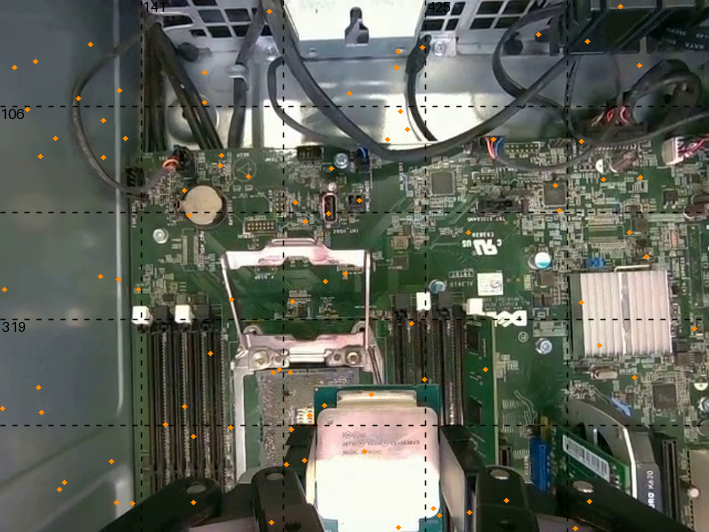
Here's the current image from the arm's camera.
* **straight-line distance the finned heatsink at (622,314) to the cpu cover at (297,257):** 16.2 cm
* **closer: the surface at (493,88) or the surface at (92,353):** the surface at (92,353)
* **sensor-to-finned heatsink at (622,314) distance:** 21.2 cm
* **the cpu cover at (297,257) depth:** 22.2 cm
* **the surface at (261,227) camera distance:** 22.6 cm
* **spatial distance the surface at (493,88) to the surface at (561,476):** 20.0 cm
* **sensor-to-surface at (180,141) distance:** 24.4 cm
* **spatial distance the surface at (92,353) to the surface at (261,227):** 9.7 cm
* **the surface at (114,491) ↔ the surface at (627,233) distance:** 28.8 cm
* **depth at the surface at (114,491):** 21.1 cm
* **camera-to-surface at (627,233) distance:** 22.6 cm
